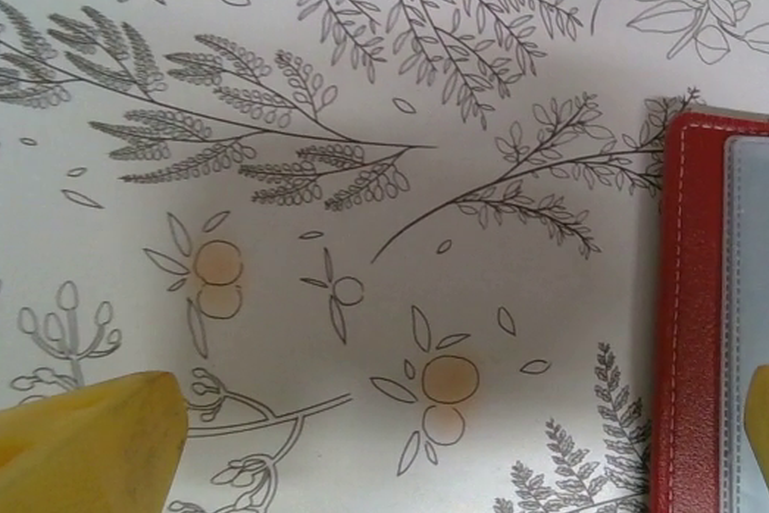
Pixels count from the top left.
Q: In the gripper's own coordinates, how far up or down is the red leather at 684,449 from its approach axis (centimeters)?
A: down by 4
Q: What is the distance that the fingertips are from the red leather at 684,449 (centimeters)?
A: 6
